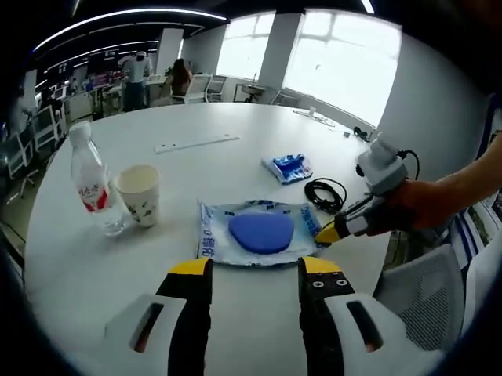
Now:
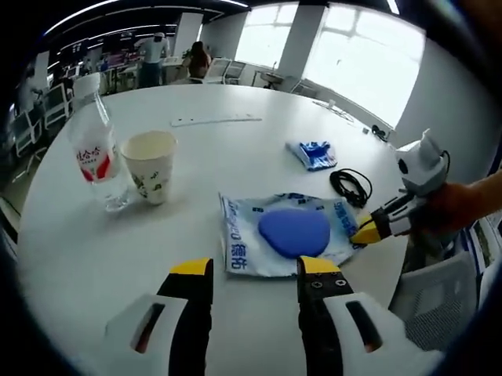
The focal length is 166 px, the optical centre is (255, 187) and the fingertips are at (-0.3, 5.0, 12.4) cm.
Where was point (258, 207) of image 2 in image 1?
[230, 212]
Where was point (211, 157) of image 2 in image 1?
[192, 180]
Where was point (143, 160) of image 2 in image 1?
[134, 194]
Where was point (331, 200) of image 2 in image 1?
[298, 206]
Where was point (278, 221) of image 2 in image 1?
[246, 222]
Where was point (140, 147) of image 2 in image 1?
[130, 180]
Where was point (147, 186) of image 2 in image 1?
[139, 212]
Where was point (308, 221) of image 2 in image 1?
[273, 223]
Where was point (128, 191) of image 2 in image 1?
[123, 217]
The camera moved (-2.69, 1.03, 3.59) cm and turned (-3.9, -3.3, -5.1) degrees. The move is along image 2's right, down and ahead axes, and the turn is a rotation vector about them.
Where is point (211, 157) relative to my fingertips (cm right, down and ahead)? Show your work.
Match in image 1: (192, 180)
Lens distortion: small
Without the rotation = (192, 180) rotated by (3.9, 3.3, 5.1) degrees = (204, 164)
Shift in x = 204 - 211 = -7 px, too small to triangulate
Depth by eye: about 30.0 cm
Right of the camera: about -8.3 cm
Down from the camera: about -5.6 cm
From the fingertips = (right, down, depth) - fingertips = (-8.3, -5.6, 30.0) - (-0.3, 5.0, 12.4) = (-8.0, -10.6, 17.6) cm
Between the fingers? no
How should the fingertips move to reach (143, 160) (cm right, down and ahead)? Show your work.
Match in image 1: (134, 194)
Lens distortion: too large to triangulate
Depth by eye: about 14.0 cm
Right of the camera: about -11.5 cm
Down from the camera: about -2.7 cm
From the fingertips = (right, down, depth) - fingertips = (-11.5, -2.7, 14.0) - (-0.3, 5.0, 12.4) = (-11.2, -7.7, 1.6) cm
Between the fingers? no
